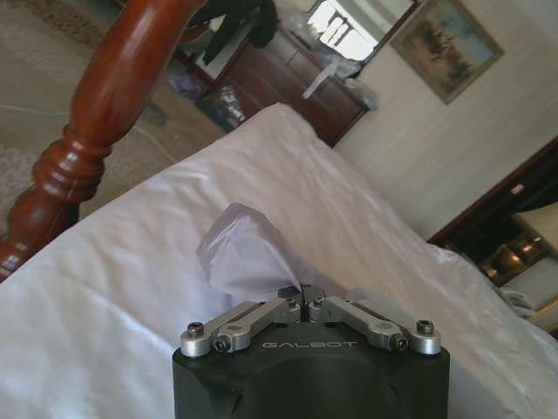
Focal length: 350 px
Query: Compare the depth of the point at (19,339) and the point at (327,37). Which is farther? Reply in plain English.
Result: The point at (327,37), I'd say.
Query: Compare the depth of the point at (510,125) and the point at (327,194). Which is farther? Reply in plain English.
Result: The point at (510,125), I'd say.
Query: Compare the depth of the point at (532,363) and the point at (518,185). Which is farther? Reply in plain English.
Result: The point at (518,185), I'd say.
Query: 18 feet — is the point at (429,138) closer than that to the camera?
Result: Yes.
Query: how far the point at (518,185) from the point at (532,363)
I need it in feet. Reply in plain English.
Result: 9.6 feet
